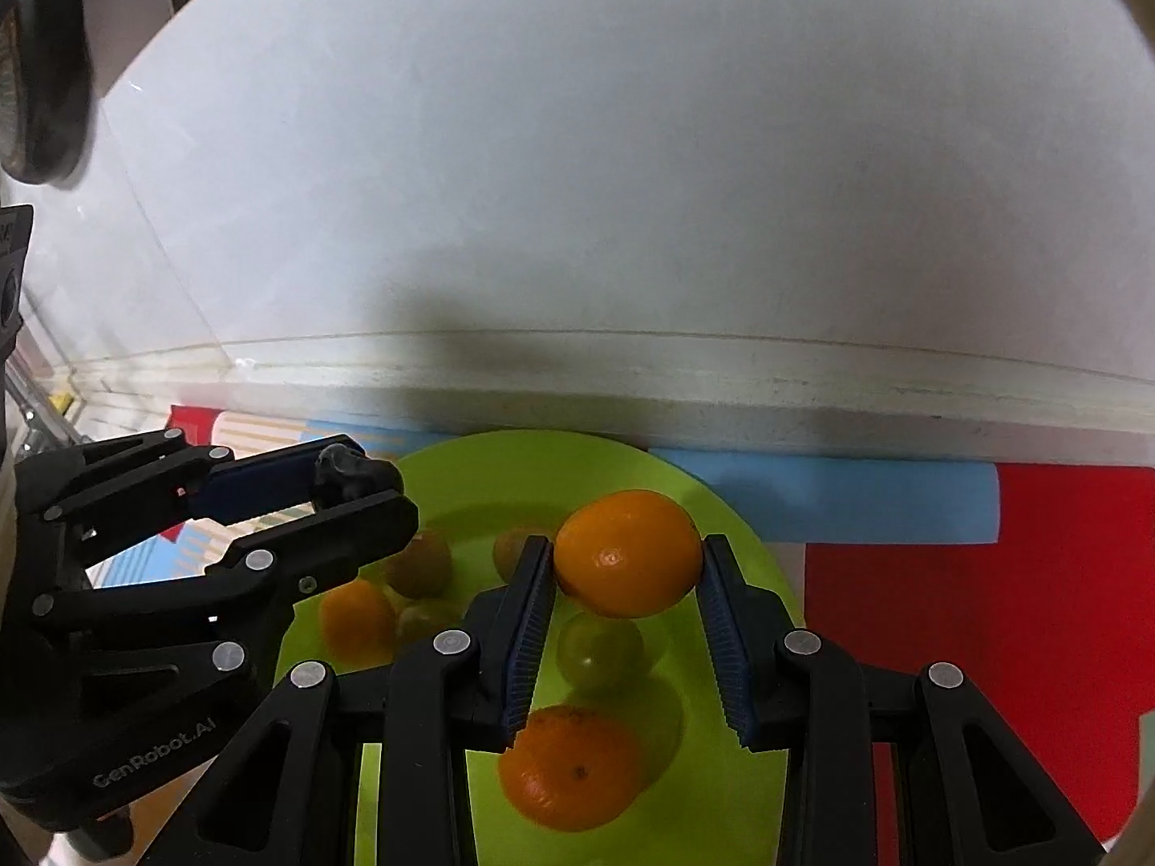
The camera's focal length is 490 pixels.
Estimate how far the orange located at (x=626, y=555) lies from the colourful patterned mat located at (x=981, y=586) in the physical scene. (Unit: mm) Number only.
155

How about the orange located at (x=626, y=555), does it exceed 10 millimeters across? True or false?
true

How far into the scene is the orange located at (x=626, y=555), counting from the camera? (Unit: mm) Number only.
100

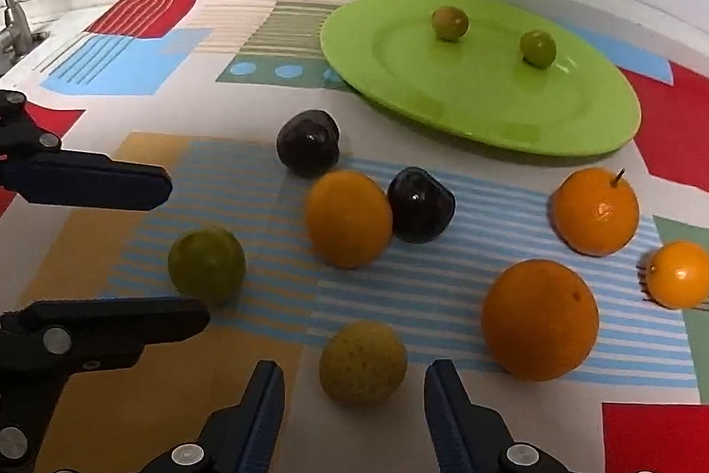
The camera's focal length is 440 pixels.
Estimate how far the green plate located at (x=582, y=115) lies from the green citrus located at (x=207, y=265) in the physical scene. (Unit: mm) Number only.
227

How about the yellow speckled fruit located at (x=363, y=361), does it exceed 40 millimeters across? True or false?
false

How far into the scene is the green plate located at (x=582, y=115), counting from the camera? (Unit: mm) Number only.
231

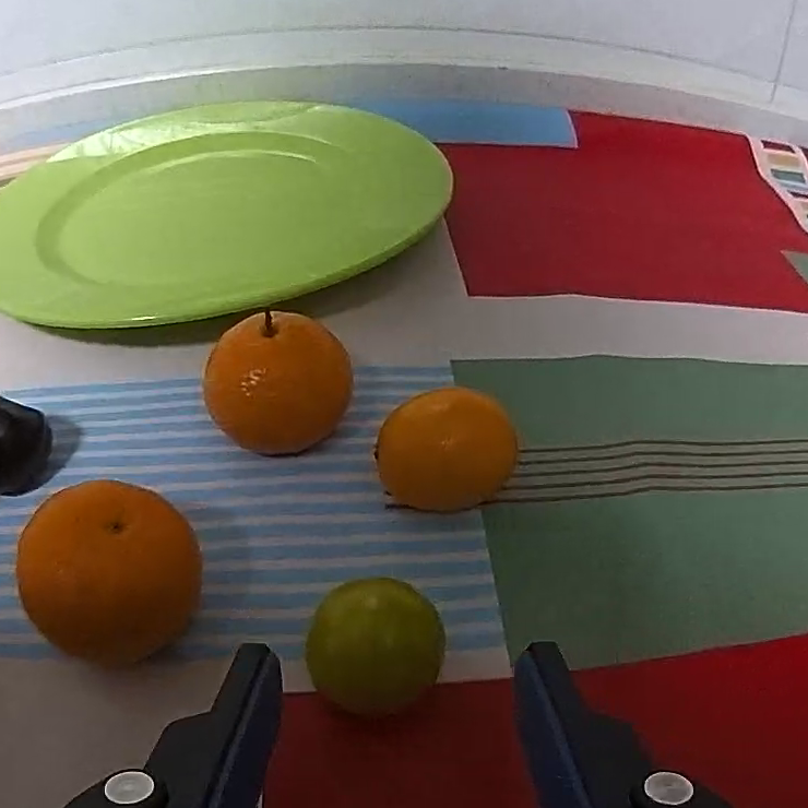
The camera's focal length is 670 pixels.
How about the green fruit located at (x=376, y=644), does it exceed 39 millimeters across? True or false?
false

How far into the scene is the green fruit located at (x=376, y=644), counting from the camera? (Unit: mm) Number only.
125

